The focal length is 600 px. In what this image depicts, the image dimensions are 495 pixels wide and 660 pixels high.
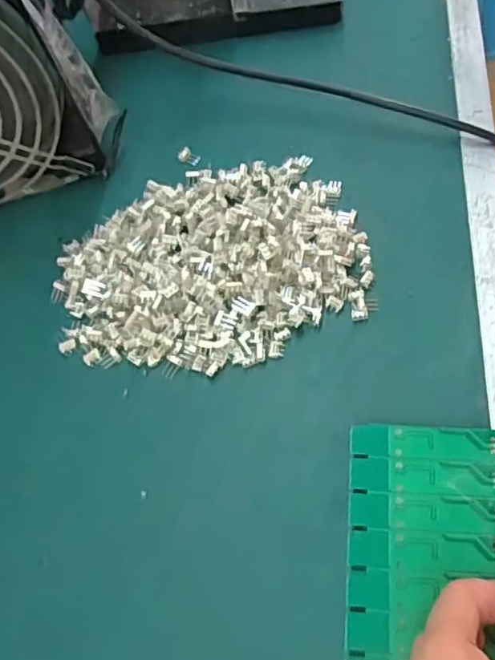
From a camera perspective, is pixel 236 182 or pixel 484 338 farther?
pixel 236 182

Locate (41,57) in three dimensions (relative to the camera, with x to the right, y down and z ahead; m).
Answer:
(-0.093, -0.125, 0.284)

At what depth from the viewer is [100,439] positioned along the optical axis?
27.8 centimetres

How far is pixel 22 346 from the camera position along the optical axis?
0.305m

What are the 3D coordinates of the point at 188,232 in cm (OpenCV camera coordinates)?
(-2.8, -5.0, 31.0)

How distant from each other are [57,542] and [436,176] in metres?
0.252

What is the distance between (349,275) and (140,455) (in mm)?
126

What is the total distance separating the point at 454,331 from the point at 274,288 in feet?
0.285

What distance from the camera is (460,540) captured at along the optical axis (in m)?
0.220

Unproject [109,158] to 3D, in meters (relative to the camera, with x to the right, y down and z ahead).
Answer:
(-0.075, -0.097, 0.345)

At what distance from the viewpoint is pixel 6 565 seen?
259mm

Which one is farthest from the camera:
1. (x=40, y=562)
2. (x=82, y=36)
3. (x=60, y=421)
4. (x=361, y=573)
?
(x=82, y=36)

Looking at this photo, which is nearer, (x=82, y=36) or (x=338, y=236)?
(x=338, y=236)

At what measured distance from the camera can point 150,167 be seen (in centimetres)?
34.7

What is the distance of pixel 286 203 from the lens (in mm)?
307

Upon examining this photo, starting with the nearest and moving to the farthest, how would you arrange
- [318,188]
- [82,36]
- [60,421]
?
[60,421]
[318,188]
[82,36]

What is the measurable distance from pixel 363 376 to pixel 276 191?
0.113m

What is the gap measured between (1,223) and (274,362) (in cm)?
17.9

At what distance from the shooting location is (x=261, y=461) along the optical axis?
26.1 cm

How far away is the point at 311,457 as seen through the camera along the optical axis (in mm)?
258

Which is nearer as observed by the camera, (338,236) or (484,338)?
(484,338)

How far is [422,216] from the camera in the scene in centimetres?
29.7

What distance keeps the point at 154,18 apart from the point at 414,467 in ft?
1.140
